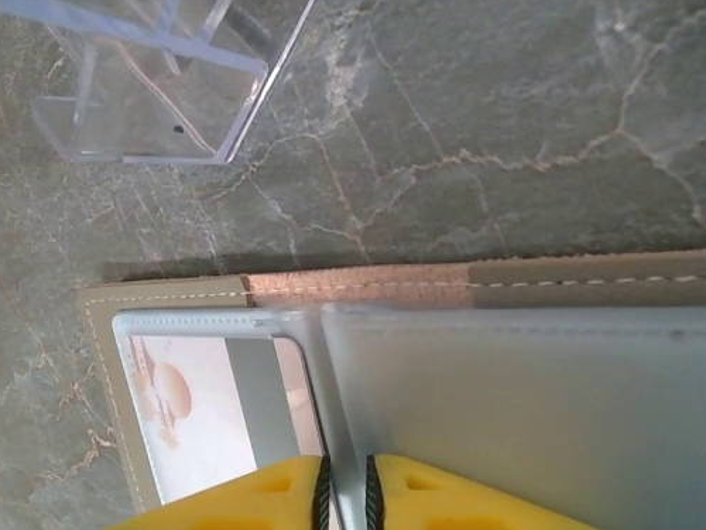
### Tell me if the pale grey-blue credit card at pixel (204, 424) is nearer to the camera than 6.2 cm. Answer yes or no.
No

